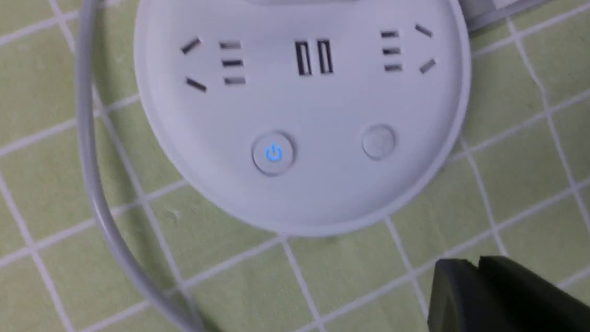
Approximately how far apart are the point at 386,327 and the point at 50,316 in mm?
154

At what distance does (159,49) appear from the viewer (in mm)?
189

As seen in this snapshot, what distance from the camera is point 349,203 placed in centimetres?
20.0

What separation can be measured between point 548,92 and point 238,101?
0.551 ft

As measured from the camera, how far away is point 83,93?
206 millimetres

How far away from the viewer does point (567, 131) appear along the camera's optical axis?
0.252 m

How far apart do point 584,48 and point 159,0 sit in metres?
0.220

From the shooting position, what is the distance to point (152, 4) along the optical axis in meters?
0.190

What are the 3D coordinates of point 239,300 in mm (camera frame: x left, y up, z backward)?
(26, -63, -219)

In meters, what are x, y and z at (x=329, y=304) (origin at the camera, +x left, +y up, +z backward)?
(-0.017, -0.067, -0.226)

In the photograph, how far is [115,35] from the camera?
213 mm

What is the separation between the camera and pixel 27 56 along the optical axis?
205 millimetres

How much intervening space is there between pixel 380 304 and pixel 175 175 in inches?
4.60

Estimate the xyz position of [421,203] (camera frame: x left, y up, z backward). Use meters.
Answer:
(-0.064, -0.019, -0.236)

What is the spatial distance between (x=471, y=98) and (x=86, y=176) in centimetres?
18.8

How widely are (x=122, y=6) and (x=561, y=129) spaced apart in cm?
22.8

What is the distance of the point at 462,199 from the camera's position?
0.240 metres

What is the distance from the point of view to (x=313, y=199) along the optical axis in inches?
7.76
